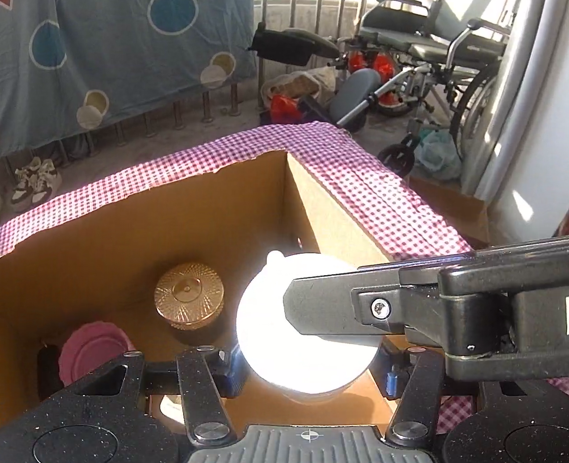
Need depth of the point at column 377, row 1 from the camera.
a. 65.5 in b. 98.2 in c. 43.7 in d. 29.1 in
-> c.
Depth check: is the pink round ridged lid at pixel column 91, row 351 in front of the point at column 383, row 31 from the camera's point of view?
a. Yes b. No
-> a.
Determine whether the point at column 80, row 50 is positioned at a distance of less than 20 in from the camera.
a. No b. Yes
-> a.
